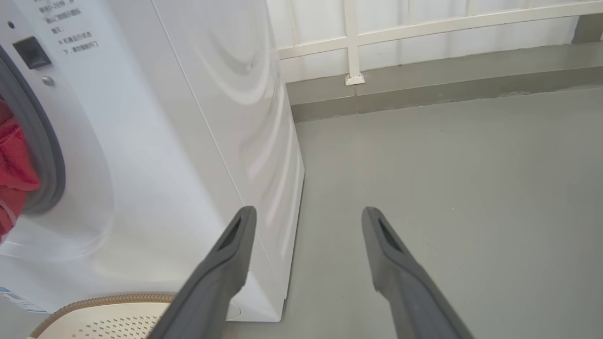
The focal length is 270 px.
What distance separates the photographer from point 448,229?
525mm

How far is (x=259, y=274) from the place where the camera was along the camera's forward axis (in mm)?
356

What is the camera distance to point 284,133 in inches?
21.87

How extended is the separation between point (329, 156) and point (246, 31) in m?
0.464

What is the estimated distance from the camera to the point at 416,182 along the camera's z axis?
0.643 meters

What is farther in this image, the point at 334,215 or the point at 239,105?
the point at 334,215

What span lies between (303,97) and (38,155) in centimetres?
80.0

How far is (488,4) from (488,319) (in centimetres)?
95.7

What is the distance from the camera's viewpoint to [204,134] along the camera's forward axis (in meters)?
0.254

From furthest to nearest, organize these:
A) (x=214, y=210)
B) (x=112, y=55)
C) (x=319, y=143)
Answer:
1. (x=319, y=143)
2. (x=214, y=210)
3. (x=112, y=55)

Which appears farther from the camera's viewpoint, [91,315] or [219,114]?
[91,315]

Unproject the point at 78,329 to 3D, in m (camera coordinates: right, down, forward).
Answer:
(-0.356, 0.256, 0.404)

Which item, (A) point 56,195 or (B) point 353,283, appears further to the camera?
(B) point 353,283

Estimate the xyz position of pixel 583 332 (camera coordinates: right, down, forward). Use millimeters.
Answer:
(396, 229, 347)

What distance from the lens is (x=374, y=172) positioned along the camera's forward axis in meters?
0.698

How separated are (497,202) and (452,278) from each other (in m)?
0.217

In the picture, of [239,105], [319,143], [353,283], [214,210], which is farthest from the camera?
[319,143]

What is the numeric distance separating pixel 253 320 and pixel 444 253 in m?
0.359

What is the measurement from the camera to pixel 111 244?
321 mm

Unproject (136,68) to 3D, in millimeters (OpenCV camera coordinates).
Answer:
(-115, -71, 182)

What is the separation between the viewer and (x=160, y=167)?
0.234 metres

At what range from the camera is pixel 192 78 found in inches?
9.48

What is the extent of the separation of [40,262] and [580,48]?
1.548 m
